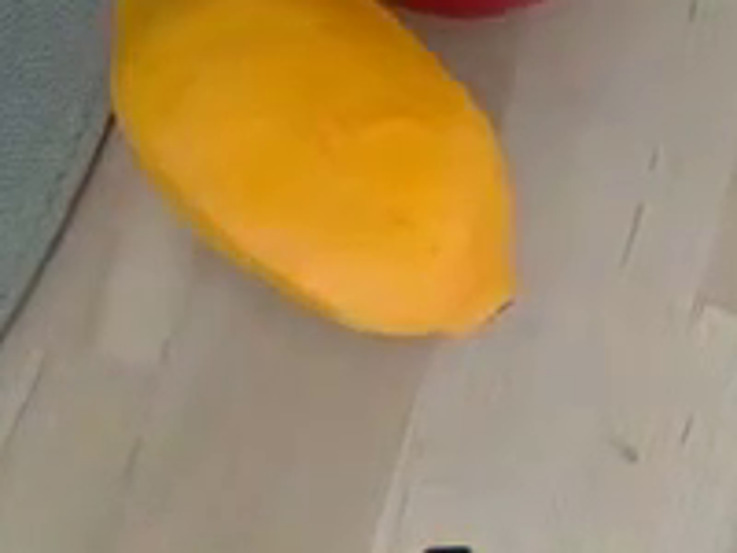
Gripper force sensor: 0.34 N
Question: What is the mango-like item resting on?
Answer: a light wooden surface

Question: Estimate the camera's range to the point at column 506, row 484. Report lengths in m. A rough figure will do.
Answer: 0.23

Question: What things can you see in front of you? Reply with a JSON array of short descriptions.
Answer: ["orange-yellow fruit", "red object at the top edge", "grey-green object with a curved edge", "light wooden surface", "small dark object at the bottom edge"]

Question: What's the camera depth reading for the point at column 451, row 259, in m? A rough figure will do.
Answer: 0.20

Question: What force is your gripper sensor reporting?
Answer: 0.34 N

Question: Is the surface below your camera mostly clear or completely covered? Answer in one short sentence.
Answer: It is mostly clear.

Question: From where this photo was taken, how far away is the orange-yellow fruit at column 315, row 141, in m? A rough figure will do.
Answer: 0.19

